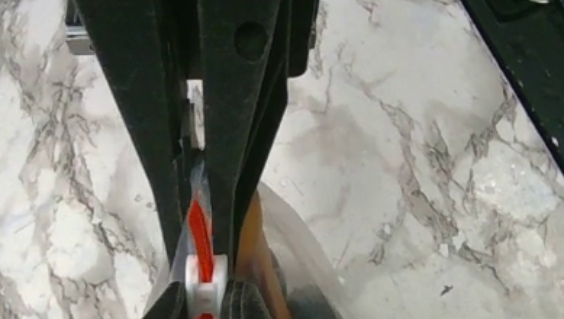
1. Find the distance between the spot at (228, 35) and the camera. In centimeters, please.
14.1
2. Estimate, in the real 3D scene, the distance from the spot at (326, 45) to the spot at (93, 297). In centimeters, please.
25.5
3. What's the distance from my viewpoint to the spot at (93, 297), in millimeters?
439
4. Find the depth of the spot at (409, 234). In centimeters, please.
40.4
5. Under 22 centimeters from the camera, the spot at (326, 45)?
no
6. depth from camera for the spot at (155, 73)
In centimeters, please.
14.6
